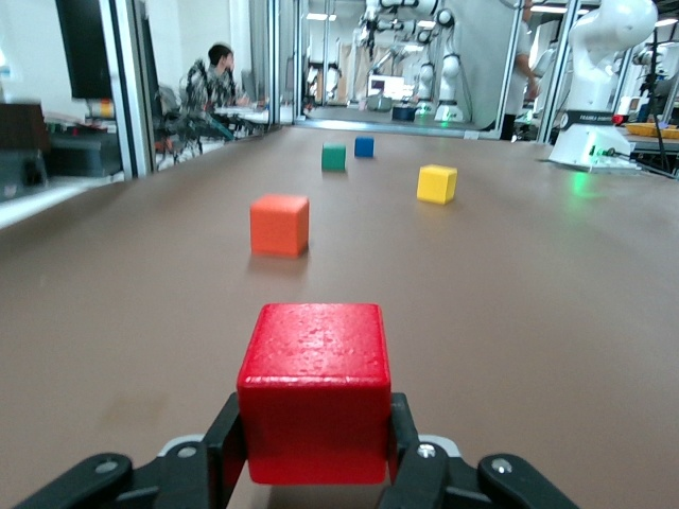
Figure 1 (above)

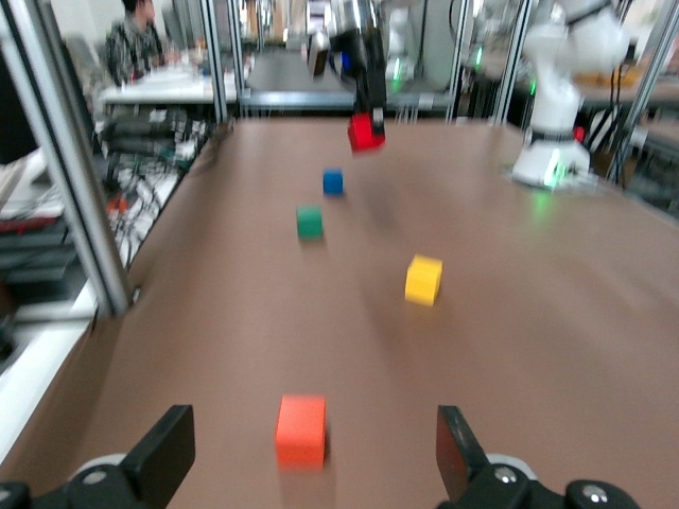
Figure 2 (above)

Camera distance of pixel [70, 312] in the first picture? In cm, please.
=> 29.1 cm.
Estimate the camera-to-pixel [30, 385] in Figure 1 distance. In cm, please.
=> 22.0 cm.
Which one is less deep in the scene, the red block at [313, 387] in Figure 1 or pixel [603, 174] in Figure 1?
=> The red block at [313, 387] in Figure 1.
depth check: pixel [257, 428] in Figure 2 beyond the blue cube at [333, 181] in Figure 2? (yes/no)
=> No.
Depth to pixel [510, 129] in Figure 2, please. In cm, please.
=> 168.9 cm.
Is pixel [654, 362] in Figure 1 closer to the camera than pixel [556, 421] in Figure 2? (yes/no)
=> Yes.
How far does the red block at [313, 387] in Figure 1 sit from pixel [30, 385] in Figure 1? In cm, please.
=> 18.8 cm.
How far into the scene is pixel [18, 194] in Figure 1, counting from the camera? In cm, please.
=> 56.3 cm.
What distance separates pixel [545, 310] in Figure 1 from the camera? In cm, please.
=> 33.9 cm.
